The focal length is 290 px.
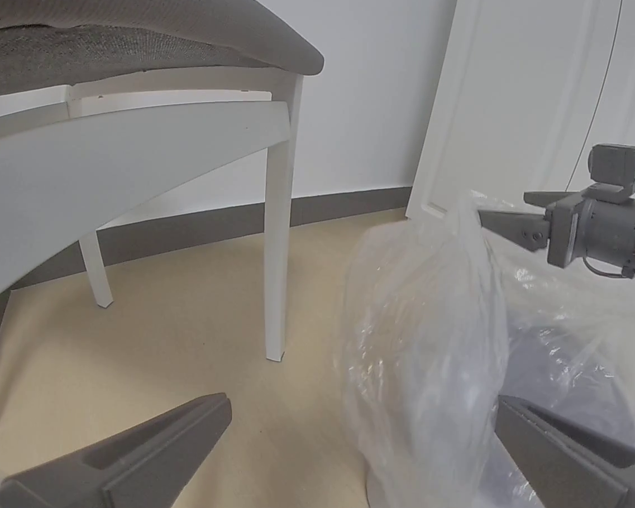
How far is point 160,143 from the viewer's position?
0.379 feet

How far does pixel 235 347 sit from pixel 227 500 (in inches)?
9.71

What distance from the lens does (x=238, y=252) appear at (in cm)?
73.8

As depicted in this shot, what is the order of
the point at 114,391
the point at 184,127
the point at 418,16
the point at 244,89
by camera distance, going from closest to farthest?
the point at 184,127 → the point at 244,89 → the point at 114,391 → the point at 418,16

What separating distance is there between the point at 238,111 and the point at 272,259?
20.8 centimetres

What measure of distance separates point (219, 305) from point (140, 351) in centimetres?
17.4

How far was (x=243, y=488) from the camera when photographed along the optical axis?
0.289 meters

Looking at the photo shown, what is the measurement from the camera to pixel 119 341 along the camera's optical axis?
0.453 metres

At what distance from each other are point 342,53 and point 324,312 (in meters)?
0.666

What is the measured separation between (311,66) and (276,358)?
0.412 meters

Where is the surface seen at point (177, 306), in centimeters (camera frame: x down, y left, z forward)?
(10.1, 27.9, 54.7)

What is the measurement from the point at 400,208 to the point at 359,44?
63.6 centimetres

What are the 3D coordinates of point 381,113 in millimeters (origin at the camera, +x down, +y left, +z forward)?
(-452, -194, 853)

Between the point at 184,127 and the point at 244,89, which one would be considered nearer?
the point at 184,127

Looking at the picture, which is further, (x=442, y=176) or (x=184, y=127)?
(x=442, y=176)

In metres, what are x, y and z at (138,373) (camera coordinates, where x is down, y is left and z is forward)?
(0.186, 0.290, 0.407)

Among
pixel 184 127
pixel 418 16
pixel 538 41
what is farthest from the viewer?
pixel 418 16

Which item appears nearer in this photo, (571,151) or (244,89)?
(244,89)

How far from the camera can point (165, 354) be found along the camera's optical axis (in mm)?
447

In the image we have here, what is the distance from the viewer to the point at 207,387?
408mm

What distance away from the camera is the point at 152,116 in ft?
0.357

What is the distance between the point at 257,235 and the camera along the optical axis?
0.822m

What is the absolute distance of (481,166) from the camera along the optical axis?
61.5 cm
